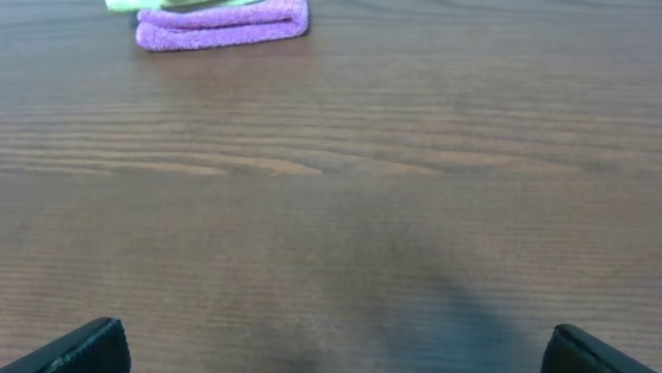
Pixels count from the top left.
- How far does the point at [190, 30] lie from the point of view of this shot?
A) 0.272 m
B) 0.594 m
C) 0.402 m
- C) 0.402 m
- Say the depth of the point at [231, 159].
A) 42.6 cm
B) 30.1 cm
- B) 30.1 cm
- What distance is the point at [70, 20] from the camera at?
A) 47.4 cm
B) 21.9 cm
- A) 47.4 cm
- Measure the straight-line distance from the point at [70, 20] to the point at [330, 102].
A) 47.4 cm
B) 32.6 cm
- B) 32.6 cm
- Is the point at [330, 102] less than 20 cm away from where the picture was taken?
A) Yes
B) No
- B) No
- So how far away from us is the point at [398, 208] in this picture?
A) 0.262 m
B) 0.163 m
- A) 0.262 m
